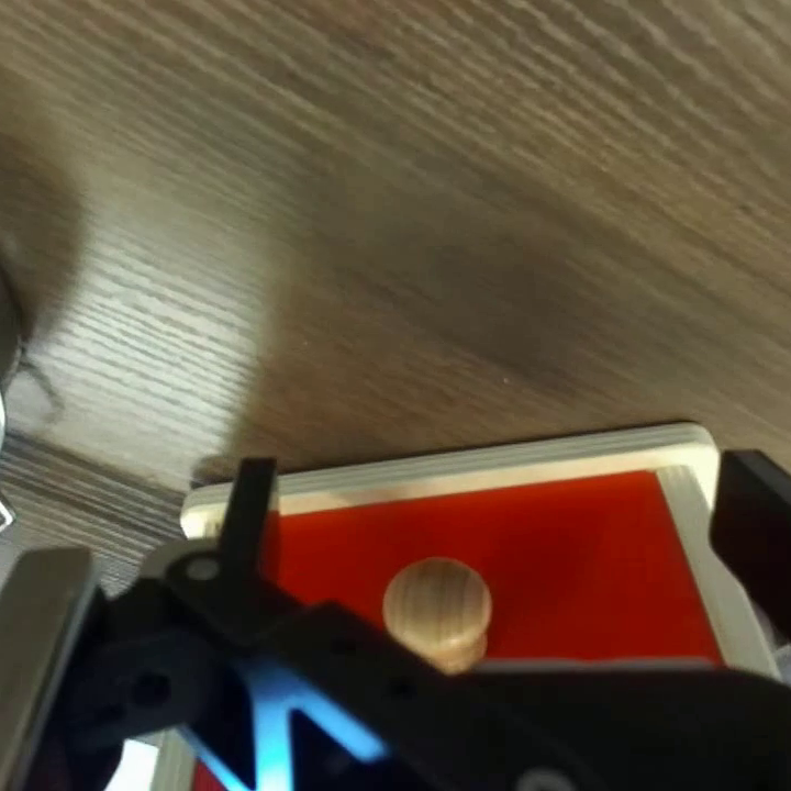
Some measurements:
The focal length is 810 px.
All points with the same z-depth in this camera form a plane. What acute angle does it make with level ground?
42 degrees.
